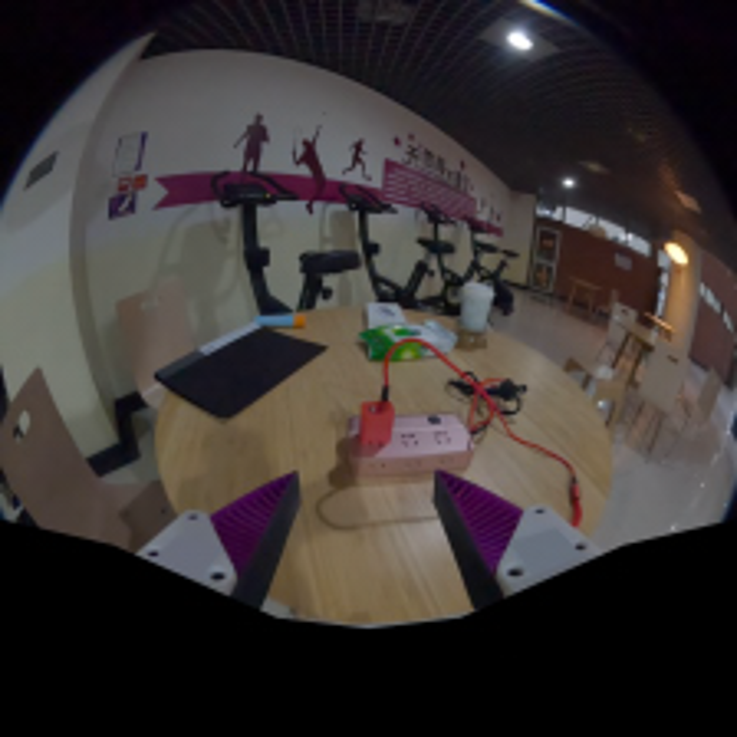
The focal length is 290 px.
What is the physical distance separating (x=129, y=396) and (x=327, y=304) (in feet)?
6.323

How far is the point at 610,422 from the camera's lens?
1423 millimetres

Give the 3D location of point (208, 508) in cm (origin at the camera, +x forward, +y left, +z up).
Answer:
(25.4, 17.7, -15.6)

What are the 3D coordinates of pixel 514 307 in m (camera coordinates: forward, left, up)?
(4.662, -2.644, 1.082)

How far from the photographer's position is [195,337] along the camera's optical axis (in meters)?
1.761

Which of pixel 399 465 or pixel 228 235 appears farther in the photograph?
pixel 228 235

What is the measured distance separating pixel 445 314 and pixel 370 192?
177.0 centimetres

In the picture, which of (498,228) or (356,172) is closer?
(356,172)

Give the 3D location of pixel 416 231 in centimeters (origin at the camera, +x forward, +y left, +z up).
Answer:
(326.5, -58.8, 168.0)

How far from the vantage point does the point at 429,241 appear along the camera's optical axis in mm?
1931

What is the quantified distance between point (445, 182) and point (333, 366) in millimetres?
4002

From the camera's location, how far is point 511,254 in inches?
144.03

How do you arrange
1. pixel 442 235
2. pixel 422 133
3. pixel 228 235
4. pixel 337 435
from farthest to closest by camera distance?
1. pixel 442 235
2. pixel 422 133
3. pixel 228 235
4. pixel 337 435

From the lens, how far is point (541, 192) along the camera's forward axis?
4968 mm

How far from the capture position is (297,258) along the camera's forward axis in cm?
219.6

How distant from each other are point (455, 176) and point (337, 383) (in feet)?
14.426

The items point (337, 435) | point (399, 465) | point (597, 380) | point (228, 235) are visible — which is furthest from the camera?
point (228, 235)

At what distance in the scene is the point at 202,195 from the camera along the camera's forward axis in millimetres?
1375

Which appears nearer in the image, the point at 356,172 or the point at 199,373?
the point at 199,373

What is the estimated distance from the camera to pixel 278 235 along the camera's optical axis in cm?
196.9

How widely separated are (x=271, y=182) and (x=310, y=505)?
1865mm

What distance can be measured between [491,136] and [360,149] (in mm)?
2381

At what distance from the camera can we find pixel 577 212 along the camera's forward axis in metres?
4.769
